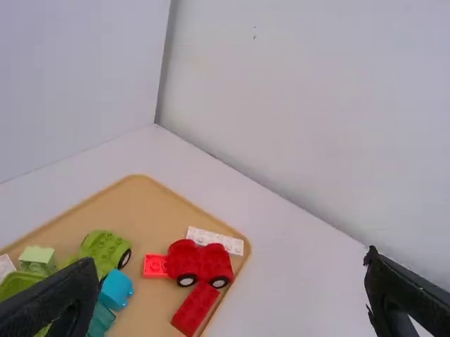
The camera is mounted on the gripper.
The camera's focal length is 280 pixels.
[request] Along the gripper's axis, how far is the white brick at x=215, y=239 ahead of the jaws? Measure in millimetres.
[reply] 287 millimetres
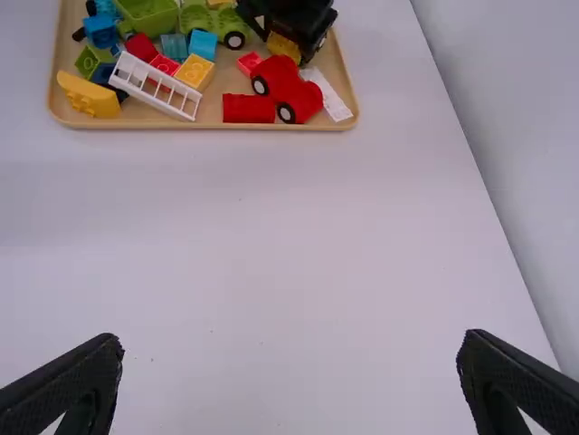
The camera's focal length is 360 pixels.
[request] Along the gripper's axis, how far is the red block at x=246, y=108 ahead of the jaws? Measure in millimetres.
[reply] 378 millimetres
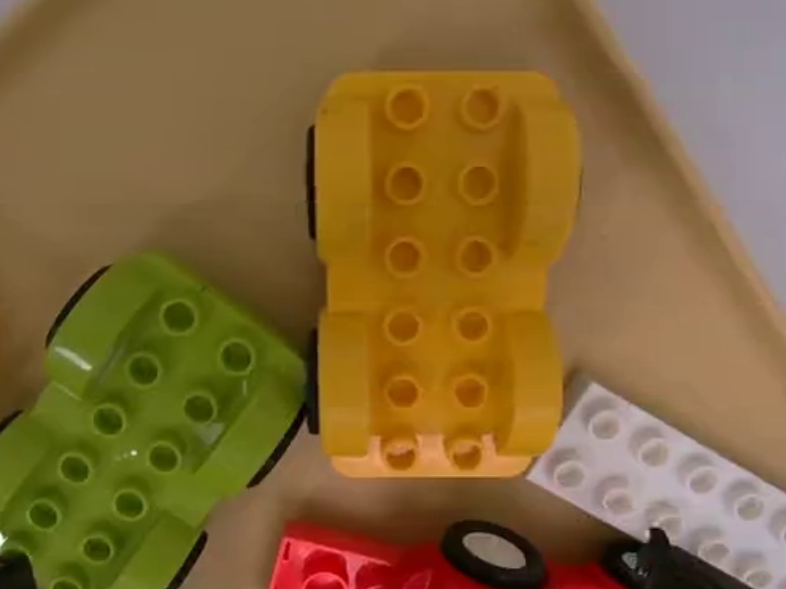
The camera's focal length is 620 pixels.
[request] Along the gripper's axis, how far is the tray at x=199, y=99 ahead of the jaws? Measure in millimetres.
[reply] 97 millimetres
